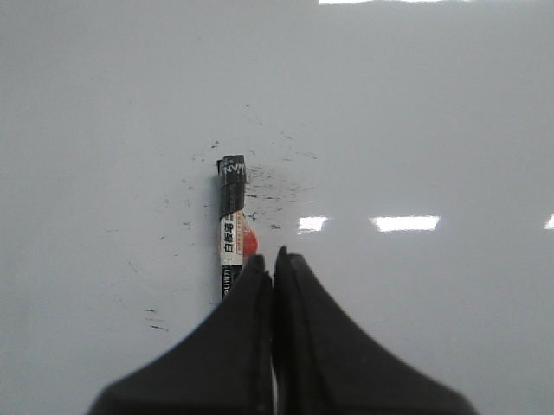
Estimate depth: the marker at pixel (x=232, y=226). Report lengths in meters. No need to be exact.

0.31 meters

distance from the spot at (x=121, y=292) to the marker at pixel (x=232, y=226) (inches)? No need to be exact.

4 inches

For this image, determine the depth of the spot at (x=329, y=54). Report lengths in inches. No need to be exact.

14 inches

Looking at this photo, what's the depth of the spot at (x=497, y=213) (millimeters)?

343 millimeters

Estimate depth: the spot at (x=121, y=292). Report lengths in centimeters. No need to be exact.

33 centimeters

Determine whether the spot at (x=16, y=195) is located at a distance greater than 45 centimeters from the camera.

No

